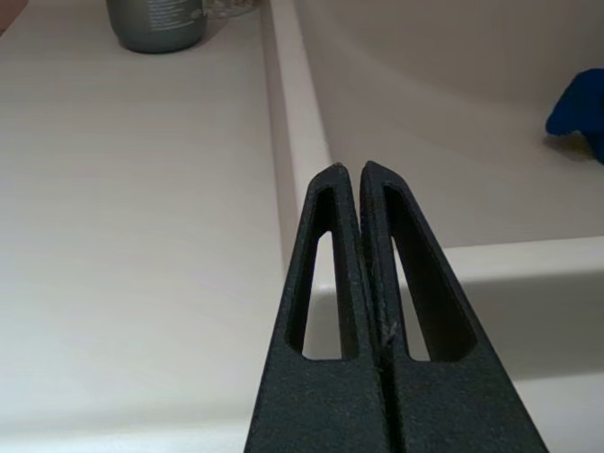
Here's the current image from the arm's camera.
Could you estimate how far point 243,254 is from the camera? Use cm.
About 28.7 centimetres.
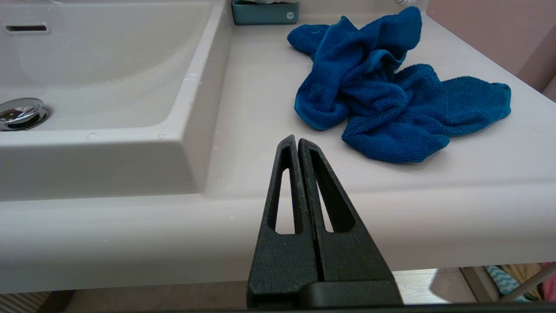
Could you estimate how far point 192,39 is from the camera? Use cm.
About 43.5 centimetres.
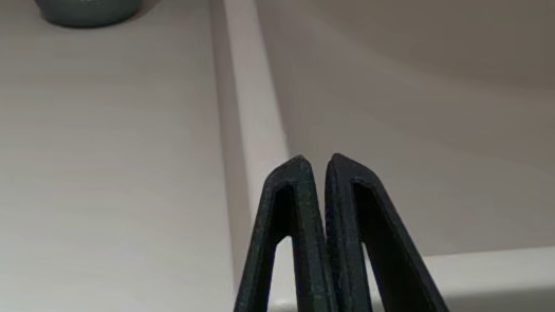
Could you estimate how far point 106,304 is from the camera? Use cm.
About 26.6 centimetres.
